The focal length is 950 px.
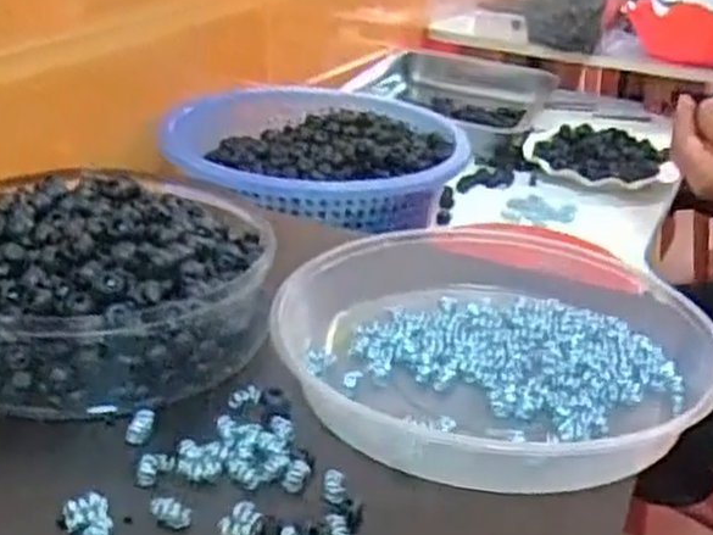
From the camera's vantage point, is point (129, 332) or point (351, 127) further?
point (351, 127)

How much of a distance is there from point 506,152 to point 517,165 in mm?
25

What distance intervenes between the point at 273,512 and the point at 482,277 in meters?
0.257

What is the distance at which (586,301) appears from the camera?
1.939 feet

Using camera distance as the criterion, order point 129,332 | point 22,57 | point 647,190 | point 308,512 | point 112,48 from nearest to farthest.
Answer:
1. point 308,512
2. point 129,332
3. point 22,57
4. point 112,48
5. point 647,190

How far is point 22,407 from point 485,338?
250 millimetres

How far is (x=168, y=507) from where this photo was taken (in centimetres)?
40.1

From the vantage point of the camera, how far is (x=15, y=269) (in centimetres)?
49.3

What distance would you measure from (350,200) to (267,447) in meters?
0.359

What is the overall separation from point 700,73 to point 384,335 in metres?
1.024

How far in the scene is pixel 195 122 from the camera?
956mm

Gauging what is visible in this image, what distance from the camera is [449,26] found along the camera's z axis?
1.494m

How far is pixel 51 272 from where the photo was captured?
0.492 meters

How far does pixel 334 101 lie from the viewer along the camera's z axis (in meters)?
1.010

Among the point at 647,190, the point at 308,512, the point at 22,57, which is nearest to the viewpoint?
the point at 308,512

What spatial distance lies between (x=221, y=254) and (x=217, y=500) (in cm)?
16.5

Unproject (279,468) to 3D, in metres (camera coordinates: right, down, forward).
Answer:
(-0.035, 0.091, 0.428)

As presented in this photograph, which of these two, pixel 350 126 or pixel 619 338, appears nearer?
pixel 619 338

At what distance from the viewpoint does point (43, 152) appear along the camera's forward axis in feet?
2.550

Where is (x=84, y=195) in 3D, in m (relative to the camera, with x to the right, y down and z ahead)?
(-0.162, -0.042, 0.577)

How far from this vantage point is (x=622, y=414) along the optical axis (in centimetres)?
48.1

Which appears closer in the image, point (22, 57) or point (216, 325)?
point (216, 325)

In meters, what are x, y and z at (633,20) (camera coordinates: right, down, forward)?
(0.432, -0.385, 1.485)
